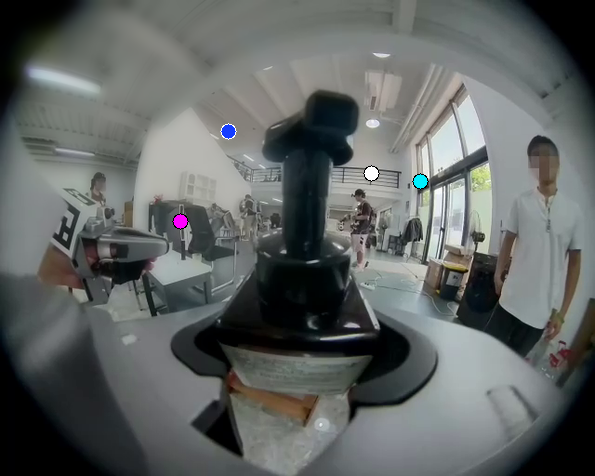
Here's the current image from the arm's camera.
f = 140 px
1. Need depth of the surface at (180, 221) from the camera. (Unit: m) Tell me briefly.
1.86 meters, roughly.
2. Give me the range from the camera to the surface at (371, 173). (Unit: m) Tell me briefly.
Looks like 5.67 meters.
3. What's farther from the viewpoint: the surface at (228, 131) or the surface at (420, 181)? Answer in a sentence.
The surface at (228, 131) is farther.
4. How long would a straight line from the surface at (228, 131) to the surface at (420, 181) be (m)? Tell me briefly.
10.06 meters
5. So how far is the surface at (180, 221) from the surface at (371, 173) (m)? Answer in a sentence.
My estimate is 6.93 meters.
